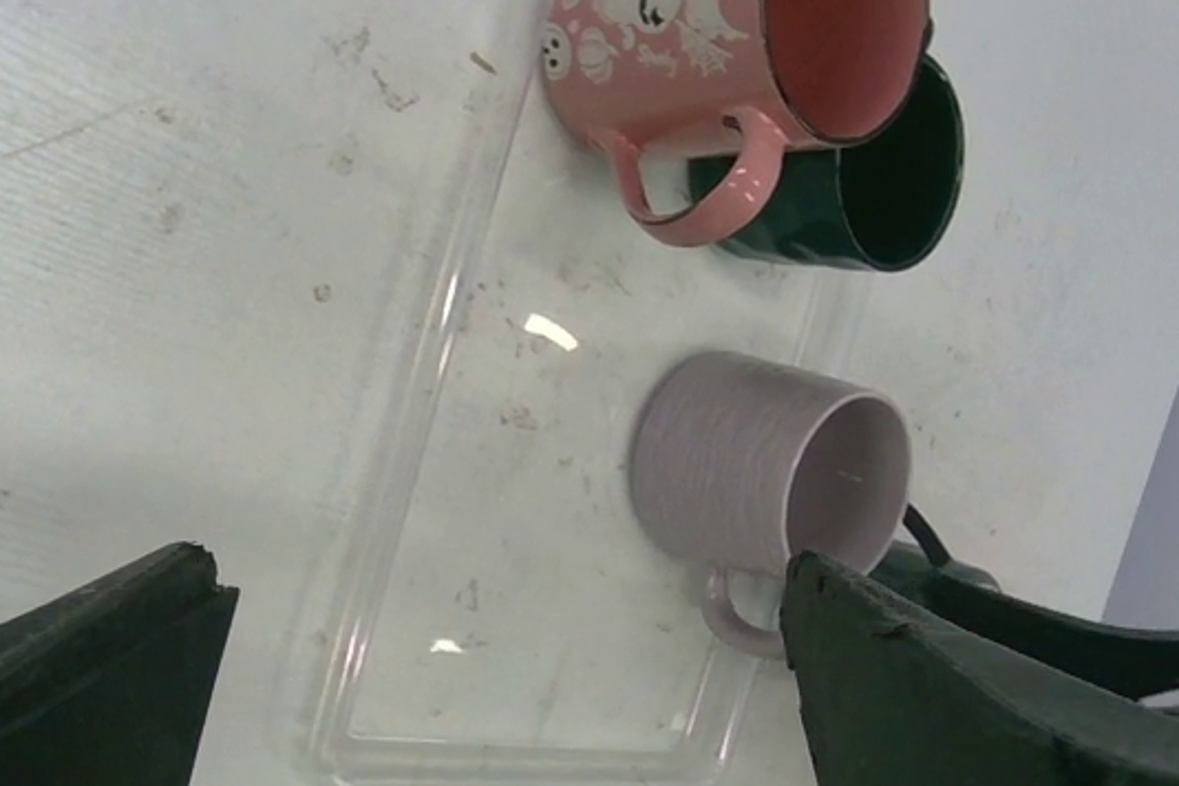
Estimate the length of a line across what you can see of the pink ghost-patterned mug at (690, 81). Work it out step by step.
True span ≈ 13.3 cm
Edges: (548, 81), (910, 81)
Span in the image = 910 − 548 = 362 px
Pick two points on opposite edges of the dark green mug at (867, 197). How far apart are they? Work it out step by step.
True span ≈ 9.5 cm
Edges: (778, 260), (963, 131)
Span in the image = √((963 − 778)² + (260 − 131)²) = 226 px
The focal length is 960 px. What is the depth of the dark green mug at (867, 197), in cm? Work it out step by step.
Depth = focal length × true span / span in the image = 960 × 9.5 / 226 = 40.4 cm
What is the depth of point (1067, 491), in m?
0.714
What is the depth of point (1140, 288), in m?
0.723
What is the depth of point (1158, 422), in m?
0.789
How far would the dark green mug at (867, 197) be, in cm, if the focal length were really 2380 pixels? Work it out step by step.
Depth = focal length × true span / span in the image = 2380 × 9.5 / 226 = 100.0 cm
